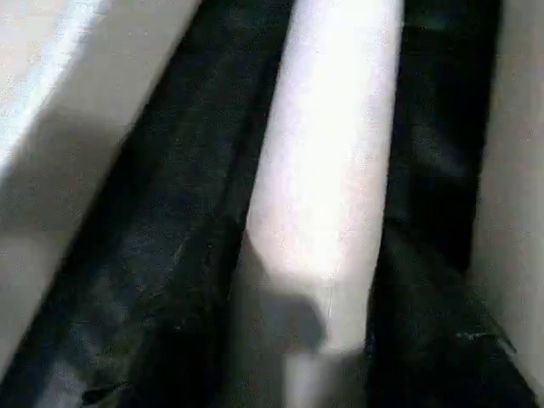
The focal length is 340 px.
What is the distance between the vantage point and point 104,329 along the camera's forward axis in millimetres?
118

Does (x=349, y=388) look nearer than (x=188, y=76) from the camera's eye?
Yes

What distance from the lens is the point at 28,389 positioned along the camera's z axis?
11.6 centimetres

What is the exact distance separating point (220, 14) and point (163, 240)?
0.339 ft

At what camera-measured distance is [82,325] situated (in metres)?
0.119

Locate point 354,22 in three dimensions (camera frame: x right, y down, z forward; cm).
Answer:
(2.7, -6.1, 11.1)

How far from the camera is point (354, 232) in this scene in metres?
0.088

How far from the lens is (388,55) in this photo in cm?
11.0

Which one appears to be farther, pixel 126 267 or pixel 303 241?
pixel 126 267

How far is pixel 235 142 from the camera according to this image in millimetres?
132

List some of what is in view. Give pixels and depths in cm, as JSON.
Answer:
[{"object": "tabletop", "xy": [331, 170], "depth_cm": 9.2}]

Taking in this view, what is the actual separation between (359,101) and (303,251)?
0.049 metres

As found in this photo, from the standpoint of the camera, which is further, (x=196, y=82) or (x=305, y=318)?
(x=196, y=82)

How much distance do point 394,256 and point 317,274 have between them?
2.0 centimetres

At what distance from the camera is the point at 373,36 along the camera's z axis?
0.360 ft

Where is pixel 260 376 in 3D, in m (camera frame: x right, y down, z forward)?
(-0.003, 0.040, 0.079)

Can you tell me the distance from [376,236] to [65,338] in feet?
0.368

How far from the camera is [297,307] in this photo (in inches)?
3.21
